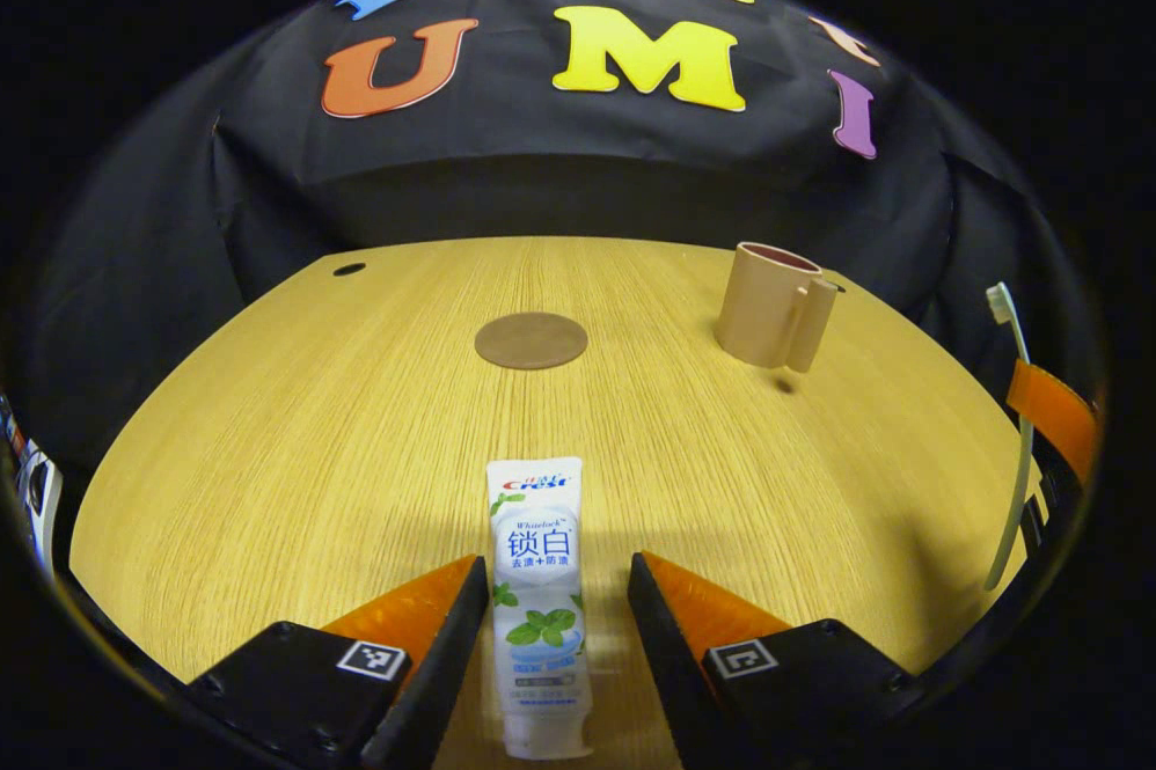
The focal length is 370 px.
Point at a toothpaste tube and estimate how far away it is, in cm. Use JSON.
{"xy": [544, 690], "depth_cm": 10.0}
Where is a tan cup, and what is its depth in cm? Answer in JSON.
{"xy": [781, 297], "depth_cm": 21.8}
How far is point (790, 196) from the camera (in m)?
0.487
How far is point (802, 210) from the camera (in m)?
0.503
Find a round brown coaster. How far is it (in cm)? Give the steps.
Pixel: (528, 339)
Opposite edges: (475, 341), (586, 341)
Apparent size = 586 - 475 = 111 px
Real size ~ 8.8 cm
Depth = focal length * real size / apparent size = 370 * 8.8 / 111 = 29.3 cm
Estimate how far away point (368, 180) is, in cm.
42.9
